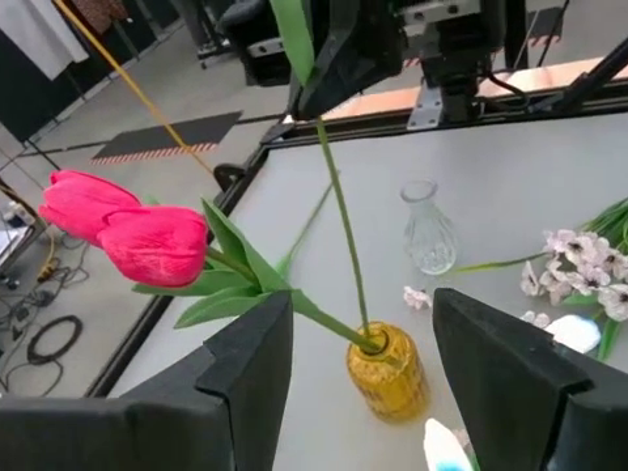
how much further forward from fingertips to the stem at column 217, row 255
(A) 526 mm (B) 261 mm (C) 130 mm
C
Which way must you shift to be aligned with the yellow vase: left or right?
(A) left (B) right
B
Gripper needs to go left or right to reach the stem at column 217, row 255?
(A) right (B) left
B
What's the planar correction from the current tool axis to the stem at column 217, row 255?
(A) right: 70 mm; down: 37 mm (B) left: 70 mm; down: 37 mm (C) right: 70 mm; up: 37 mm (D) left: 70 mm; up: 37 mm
B
